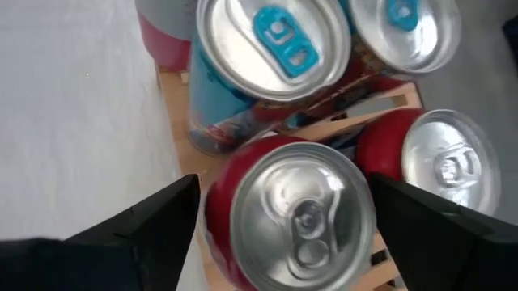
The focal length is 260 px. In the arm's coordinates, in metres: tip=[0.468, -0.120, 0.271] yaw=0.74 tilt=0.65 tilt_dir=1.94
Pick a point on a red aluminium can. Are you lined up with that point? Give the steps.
Red aluminium can: pixel (295, 214)
Going straight down, the gripper lands at: (283, 189)
Error right in the picture ≈ -0.004 m
Error up in the picture ≈ -0.010 m
Picture right, in the arm's axes = (cos(yaw), sin(yaw)) = (cos(0.74), sin(0.74)) = (0.738, 0.674)
Picture up, in the arm's axes = (-sin(yaw), cos(yaw)) = (-0.674, 0.738)
Move = error right * picture right + error up * picture up = -0.004 * (0.738, 0.674) + (-0.010) * (-0.674, 0.738) = (0.004, -0.010) m
Goal = tip + move = (0.468, -0.120) + (0.004, -0.010) = (0.472, -0.130) m
Distance to move = sqrt(0.004^2 + (-0.010)^2) = 0.011 m
Lined up (within 0.02 m)? 0.011 < 0.02, so yes
